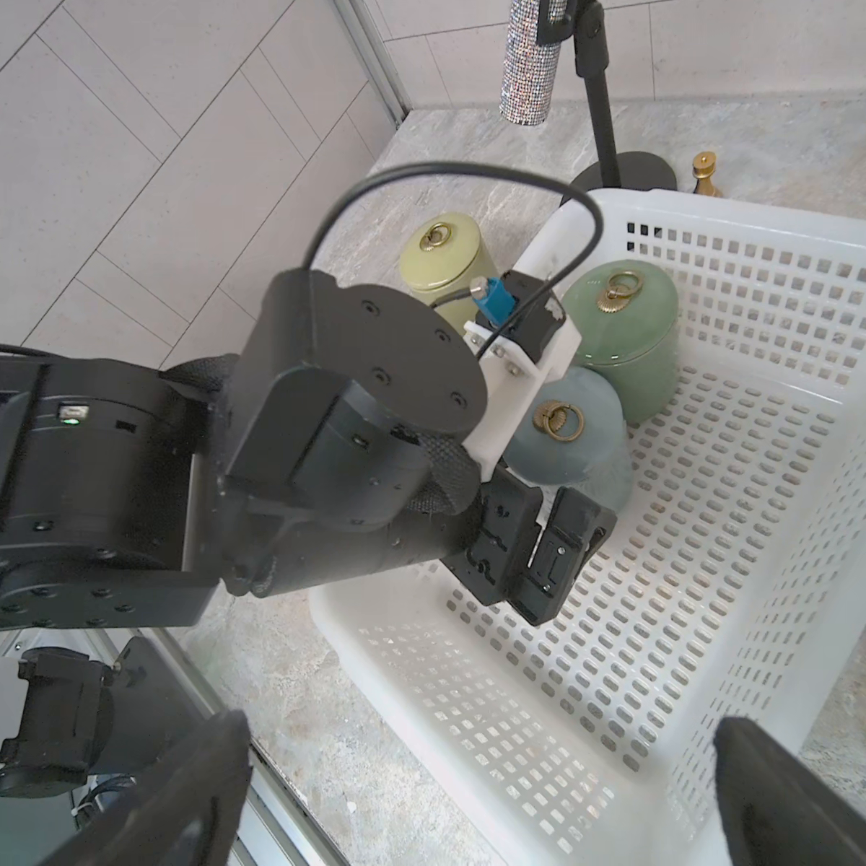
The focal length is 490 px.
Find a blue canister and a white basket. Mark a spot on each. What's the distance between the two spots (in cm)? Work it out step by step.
Blue canister: pixel (569, 446), depth ≈ 29.9 cm
White basket: pixel (848, 326), depth ≈ 30.2 cm
Difference in the image plane ≈ 18.8 cm
Depth difference = 30.2 - 29.9 = 0.3 cm
Straight-line distance = √(difference in the image plane² + depth difference²) = √(18.8² + 0.3²) = 18.8 cm
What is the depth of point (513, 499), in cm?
23.7
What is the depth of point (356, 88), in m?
0.722
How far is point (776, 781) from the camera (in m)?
0.076
